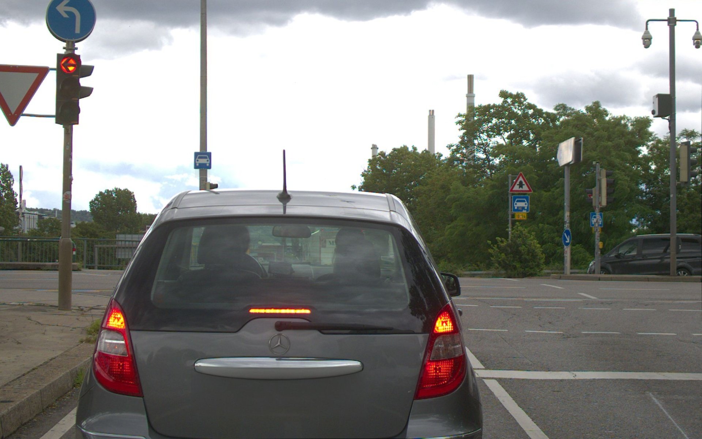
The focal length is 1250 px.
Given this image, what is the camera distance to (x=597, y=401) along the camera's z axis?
9901 mm

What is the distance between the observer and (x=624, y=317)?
18319 millimetres

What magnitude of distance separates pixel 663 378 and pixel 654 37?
19231mm

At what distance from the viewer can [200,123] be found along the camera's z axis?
142ft

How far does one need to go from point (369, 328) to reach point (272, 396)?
18.9 inches

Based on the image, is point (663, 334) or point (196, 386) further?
point (663, 334)

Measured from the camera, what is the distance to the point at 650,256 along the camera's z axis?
149ft

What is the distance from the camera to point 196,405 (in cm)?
508

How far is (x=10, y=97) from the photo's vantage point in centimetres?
1504

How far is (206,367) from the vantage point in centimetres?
507

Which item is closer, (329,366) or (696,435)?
(329,366)

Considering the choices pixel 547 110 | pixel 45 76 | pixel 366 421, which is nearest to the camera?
pixel 366 421

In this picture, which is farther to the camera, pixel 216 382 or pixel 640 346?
pixel 640 346

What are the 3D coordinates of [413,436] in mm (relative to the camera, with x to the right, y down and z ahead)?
(262, 893, 5076)

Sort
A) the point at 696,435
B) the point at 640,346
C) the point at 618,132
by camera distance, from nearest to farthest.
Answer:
1. the point at 696,435
2. the point at 640,346
3. the point at 618,132

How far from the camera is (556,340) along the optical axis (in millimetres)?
14884

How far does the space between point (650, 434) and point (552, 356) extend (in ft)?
15.0

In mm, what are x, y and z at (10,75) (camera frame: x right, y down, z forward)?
(-4064, -1660, 15032)

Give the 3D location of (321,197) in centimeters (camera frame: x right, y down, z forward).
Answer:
(-14, -9, 622)

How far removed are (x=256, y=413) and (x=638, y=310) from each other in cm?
1556

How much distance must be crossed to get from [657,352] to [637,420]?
15.6 feet

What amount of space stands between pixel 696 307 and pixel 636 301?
1125mm

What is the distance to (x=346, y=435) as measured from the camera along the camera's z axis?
5.05 meters
